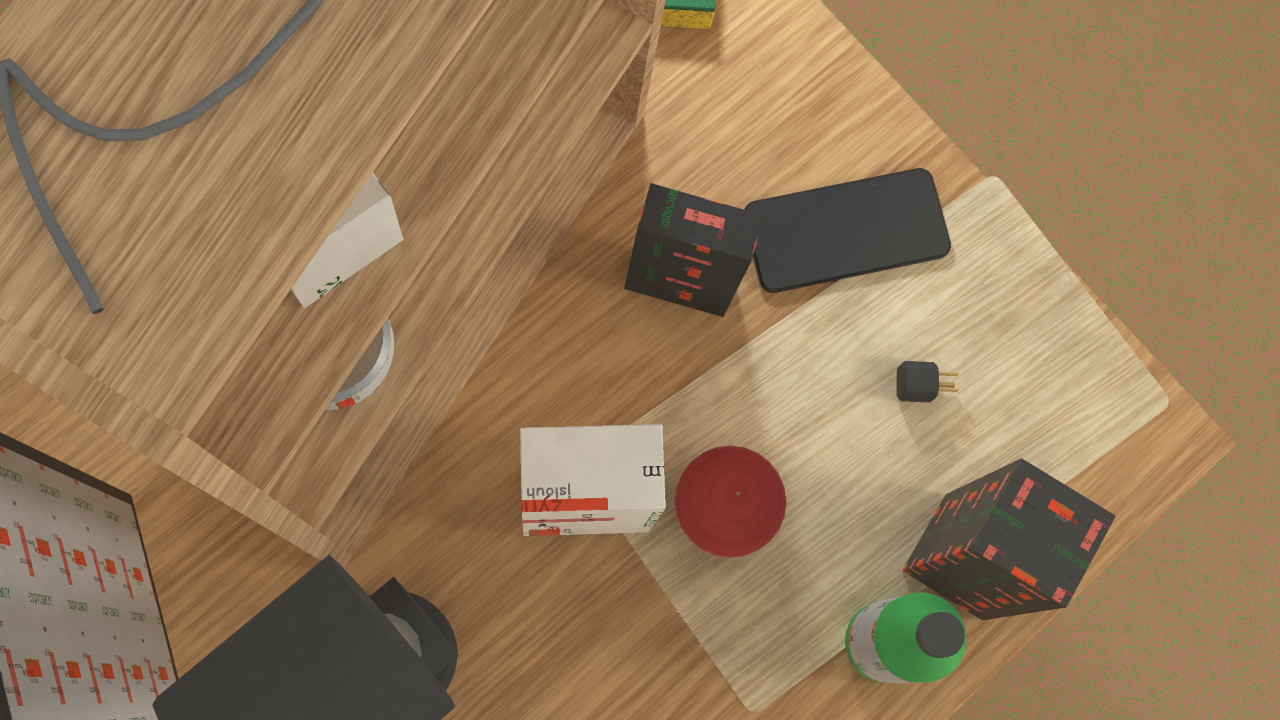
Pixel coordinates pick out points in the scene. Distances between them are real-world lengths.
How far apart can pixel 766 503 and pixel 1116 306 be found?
0.997 m

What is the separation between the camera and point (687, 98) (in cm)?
128.8

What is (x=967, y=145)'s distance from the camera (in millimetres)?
2016

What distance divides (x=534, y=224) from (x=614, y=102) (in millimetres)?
118

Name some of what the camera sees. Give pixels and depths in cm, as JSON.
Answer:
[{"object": "box", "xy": [591, 479], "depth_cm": 104.7}]

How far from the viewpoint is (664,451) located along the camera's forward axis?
1224mm

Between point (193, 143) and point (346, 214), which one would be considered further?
point (346, 214)

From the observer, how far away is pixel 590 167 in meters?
1.254

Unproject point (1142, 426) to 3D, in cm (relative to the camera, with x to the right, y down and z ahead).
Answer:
(40.5, 5.4, 125.5)

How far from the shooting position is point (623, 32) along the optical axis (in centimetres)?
107.4

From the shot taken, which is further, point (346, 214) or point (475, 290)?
point (475, 290)

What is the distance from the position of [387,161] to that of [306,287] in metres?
0.092

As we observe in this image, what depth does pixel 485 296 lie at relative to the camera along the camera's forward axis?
1.227 meters

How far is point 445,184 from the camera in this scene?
33.22 inches

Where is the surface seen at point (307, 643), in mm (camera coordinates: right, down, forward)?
(-112, 96, 526)

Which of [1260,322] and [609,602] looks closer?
[609,602]

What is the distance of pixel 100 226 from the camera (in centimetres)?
63.1

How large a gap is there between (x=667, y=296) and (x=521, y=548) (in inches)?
9.00
